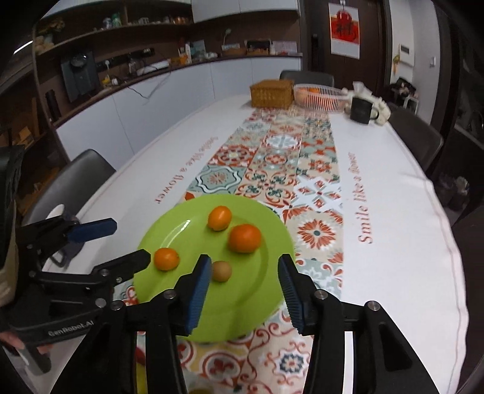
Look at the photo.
Tallying items from right to left across the image, does the dark mug @ [360, 114] get tallied before the orange @ [244, 238]?
Answer: Yes.
In photo terms, if a rope tied to the dark mug @ [360, 114] is pulled rightwards, does the dark mug @ [360, 114] move away from the centre or toward the centre?
Answer: Away from the centre.
A list sorted from nearest to farthest from the camera puts the dark mug @ [360, 114] before the orange @ [244, 238]. Is that order wrong or correct?
Answer: Wrong.
